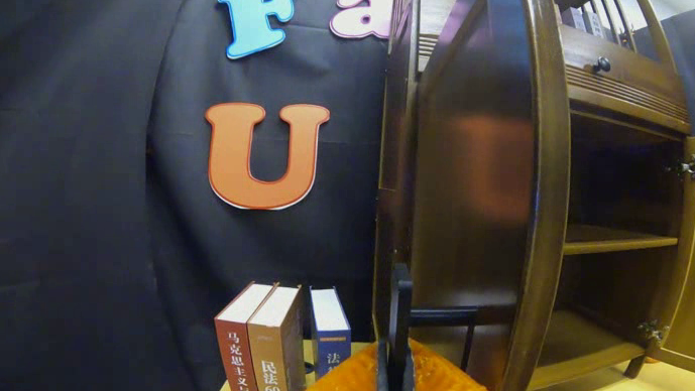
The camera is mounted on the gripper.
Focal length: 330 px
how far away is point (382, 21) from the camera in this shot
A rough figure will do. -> 33 in
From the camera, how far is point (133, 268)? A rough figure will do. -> 25 in
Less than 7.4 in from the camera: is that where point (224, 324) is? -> no
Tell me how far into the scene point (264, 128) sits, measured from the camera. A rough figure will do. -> 32 in
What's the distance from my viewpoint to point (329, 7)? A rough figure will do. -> 33 in
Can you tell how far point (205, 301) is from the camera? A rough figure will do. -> 32 in
